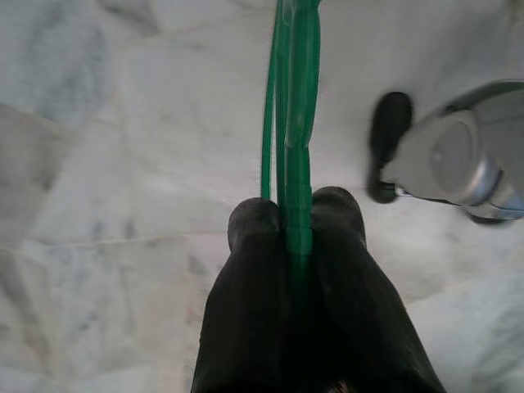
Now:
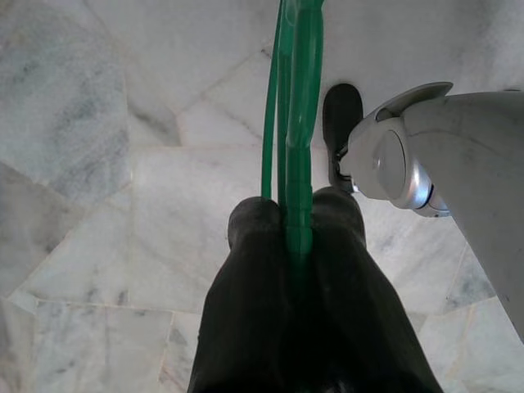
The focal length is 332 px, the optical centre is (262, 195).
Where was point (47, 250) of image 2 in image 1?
[45, 188]
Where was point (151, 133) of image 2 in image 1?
[127, 27]
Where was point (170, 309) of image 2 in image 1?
[182, 234]
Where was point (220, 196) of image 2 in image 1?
[211, 86]
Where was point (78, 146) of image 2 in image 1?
[55, 59]
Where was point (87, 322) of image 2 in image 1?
[99, 265]
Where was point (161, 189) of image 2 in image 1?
[148, 90]
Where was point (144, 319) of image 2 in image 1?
[157, 251]
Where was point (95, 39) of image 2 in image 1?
out of view
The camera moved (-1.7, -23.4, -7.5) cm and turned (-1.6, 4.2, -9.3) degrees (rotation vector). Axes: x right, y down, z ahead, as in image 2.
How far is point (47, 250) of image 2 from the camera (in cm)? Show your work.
Match in image 1: (45, 188)
Lens distortion: small
Corrected for the turn = (45, 188) rotated by (1.6, -4.2, 9.3) degrees = (13, 139)
Parallax in y = 139 - 250 = -111 px
Pixels from centre = 139 - 195 = -56 px
Depth = (focal length * move down - pixels from centre * move ahead) / parallax = (332 * (-23.4) - (-56) * (-7.5)) / (-111) = (-7768.8 - 420) / (-111) = -8188.8 / (-111) = 73.8 cm
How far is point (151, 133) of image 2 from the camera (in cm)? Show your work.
Match in image 1: (127, 27)
Lens distortion: small
Corrected for the turn = (127, 27) rotated by (1.6, -4.2, 9.3) degrees = (127, -13)
Parallax in y = -13 - 133 = -146 px
Pixels from centre = -13 - 195 = -208 px
Depth = (focal length * move down - pixels from centre * move ahead) / parallax = (332 * (-23.4) - (-208) * (-7.5)) / (-146) = (-7768.8 - 1560) / (-146) = -9328.8 / (-146) = 63.9 cm
